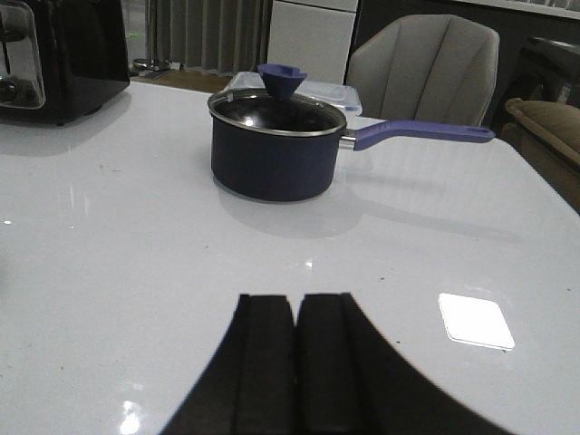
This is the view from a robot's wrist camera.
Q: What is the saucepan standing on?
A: The saucepan is standing on a white tabletop.
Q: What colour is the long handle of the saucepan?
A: Bluish purple
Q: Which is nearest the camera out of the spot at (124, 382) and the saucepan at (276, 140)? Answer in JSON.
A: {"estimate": "spot at (124, 382)"}
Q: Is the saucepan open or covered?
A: The saucepan is covered with a lid.
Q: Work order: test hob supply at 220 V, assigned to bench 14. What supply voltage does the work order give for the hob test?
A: The work order gives a supply voltage of 220 V.
